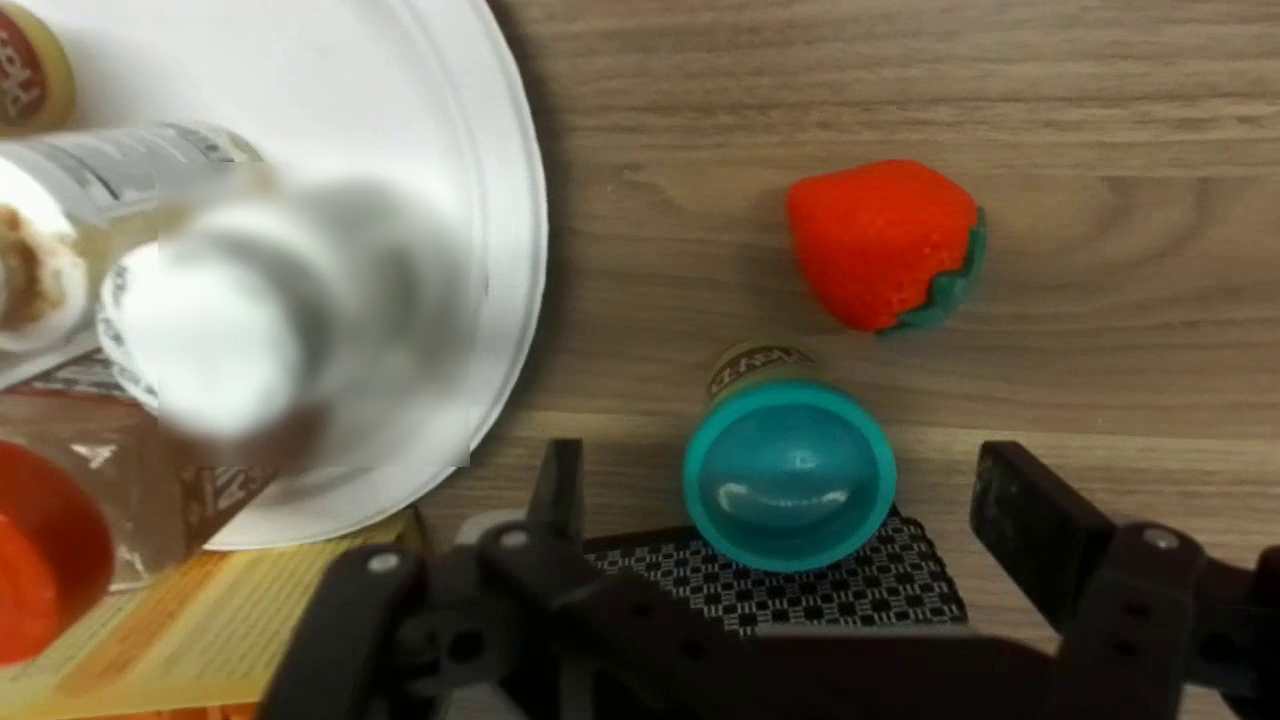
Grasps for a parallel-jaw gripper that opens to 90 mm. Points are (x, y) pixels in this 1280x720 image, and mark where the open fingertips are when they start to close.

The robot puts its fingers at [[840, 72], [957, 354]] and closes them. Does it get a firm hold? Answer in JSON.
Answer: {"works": true}

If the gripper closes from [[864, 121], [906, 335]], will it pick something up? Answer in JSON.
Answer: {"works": true}

